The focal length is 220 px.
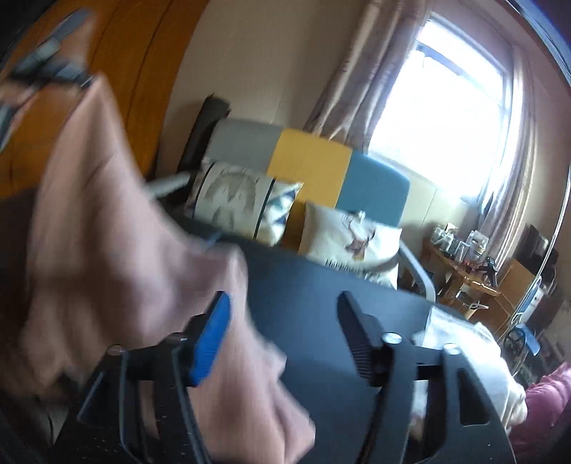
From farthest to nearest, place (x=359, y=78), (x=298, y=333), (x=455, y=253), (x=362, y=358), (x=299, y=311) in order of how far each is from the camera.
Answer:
(x=455, y=253) > (x=359, y=78) > (x=299, y=311) > (x=298, y=333) > (x=362, y=358)

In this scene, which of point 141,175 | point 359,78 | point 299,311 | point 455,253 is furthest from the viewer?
point 141,175

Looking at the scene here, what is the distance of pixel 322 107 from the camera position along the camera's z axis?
3.550 ft

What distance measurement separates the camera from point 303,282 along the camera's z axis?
53.3 cm

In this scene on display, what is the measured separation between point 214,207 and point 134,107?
83.1 centimetres

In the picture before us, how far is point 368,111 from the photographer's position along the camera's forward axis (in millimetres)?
952

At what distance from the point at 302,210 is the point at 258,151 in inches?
14.74

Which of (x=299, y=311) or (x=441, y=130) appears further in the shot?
(x=441, y=130)

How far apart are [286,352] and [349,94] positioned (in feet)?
4.041

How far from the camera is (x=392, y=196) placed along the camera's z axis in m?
1.026

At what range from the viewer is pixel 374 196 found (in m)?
1.028

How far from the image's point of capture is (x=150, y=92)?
3.126 ft

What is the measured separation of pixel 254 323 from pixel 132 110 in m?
1.312

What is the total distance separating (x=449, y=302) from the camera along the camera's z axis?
92.3 centimetres

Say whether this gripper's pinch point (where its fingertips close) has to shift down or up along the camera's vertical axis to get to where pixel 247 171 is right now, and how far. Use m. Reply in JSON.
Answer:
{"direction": "up", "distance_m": 0.359}

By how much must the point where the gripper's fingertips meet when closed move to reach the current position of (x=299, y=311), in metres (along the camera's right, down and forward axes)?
(0.037, 0.118, 0.301)

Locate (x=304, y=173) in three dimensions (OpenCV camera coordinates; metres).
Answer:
(0.115, -0.310, 1.033)

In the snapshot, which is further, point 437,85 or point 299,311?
point 437,85

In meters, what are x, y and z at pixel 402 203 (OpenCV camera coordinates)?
(0.649, -0.176, 1.028)

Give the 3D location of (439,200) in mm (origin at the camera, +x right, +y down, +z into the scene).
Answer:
(1086, -249, 1198)

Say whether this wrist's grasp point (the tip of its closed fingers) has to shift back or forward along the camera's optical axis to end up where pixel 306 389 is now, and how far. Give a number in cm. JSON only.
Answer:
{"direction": "forward", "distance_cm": 13.9}

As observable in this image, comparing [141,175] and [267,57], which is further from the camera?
[141,175]

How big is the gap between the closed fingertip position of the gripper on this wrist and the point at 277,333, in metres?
0.270

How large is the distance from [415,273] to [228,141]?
1.129 m

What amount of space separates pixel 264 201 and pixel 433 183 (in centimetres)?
113.7

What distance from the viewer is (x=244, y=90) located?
1.140 m

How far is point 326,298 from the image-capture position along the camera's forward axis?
0.496 m
